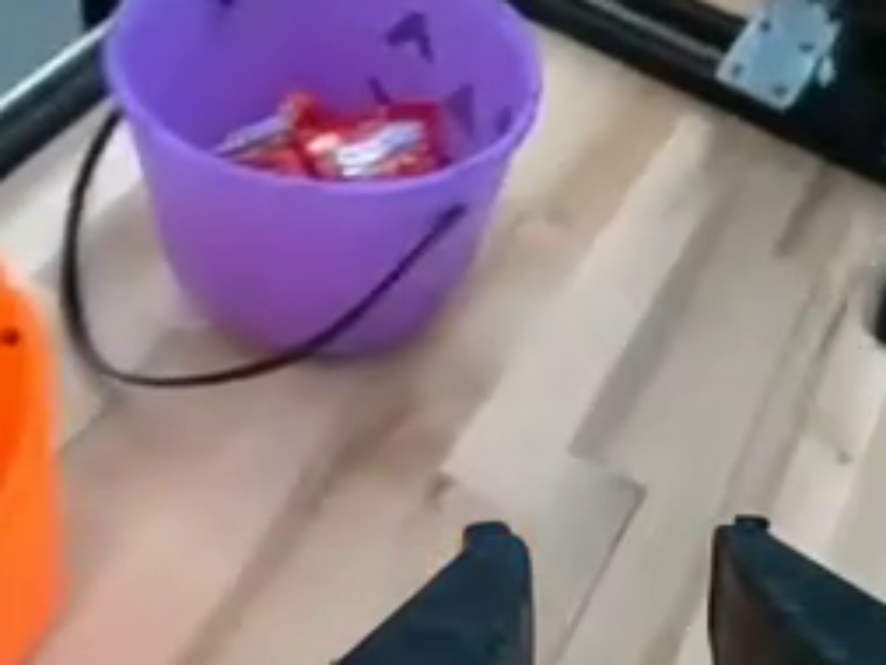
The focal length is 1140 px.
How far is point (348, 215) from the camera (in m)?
0.437
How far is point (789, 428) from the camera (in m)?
0.570
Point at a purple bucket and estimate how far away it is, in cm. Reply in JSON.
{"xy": [337, 15], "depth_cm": 55.3}
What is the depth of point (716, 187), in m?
0.668
